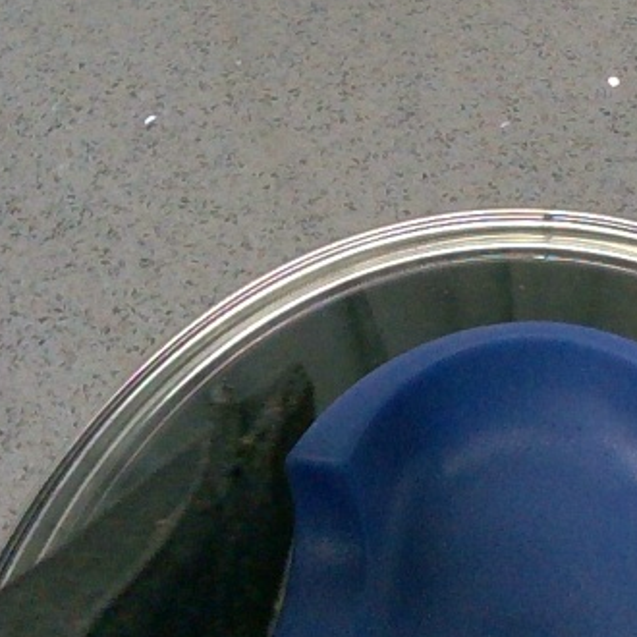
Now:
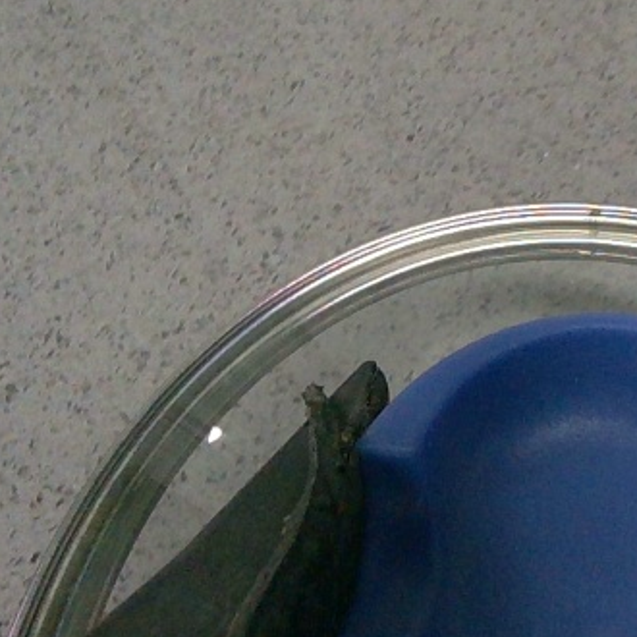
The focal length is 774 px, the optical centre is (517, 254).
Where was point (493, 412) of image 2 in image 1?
moved
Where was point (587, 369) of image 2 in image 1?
moved
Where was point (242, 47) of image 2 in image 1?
out of view
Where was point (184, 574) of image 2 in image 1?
on the gripper
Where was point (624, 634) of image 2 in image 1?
moved
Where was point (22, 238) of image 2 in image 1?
out of view
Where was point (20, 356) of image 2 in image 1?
out of view
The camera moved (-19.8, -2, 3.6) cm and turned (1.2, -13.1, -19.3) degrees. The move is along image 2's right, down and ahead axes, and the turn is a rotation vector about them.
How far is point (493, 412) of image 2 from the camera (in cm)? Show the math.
Match in image 1: it moved, so can't triangulate
Depth ≈ 8.9 cm
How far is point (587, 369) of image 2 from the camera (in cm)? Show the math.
Match in image 1: it moved, so can't triangulate
Depth ≈ 9.0 cm
